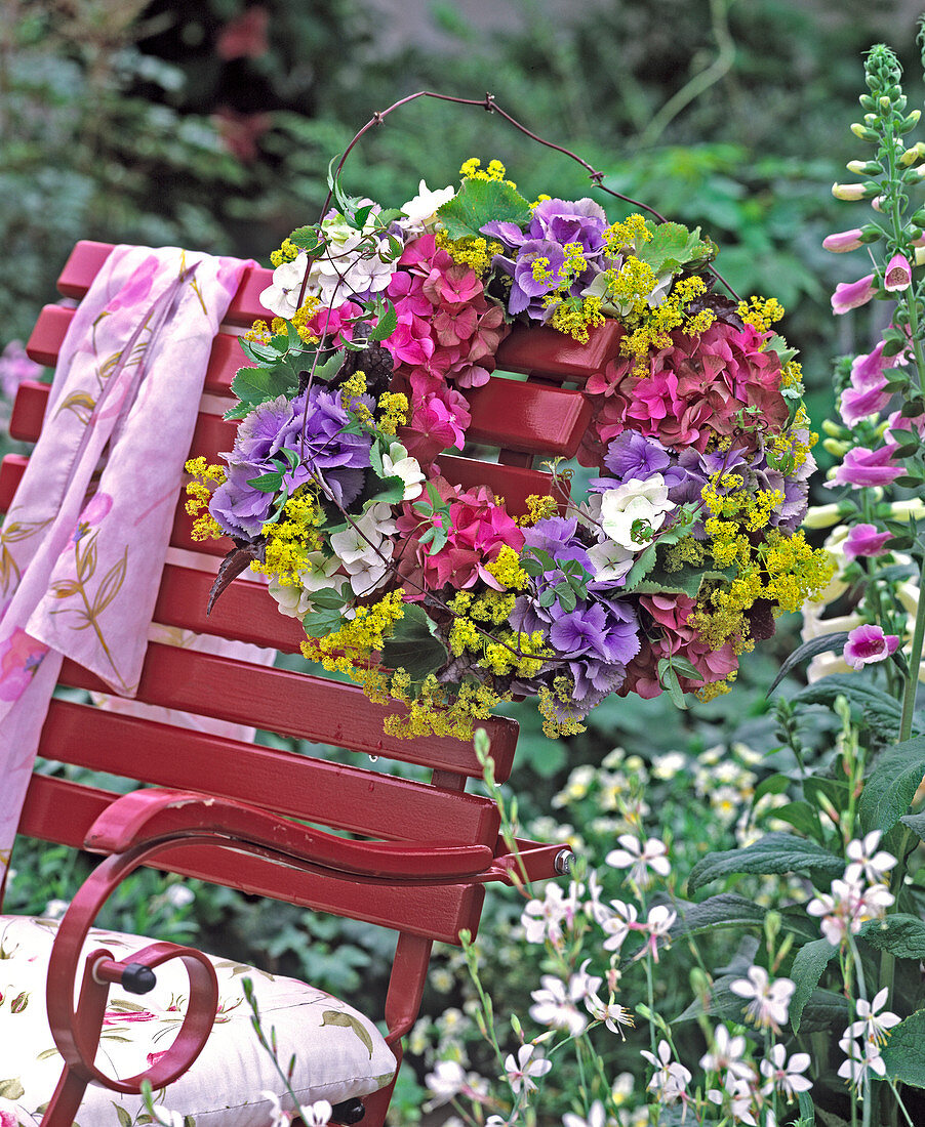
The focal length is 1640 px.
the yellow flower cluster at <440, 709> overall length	9 centimetres
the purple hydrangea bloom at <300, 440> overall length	14 centimetres
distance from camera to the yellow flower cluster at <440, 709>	126 centimetres
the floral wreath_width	45 centimetres
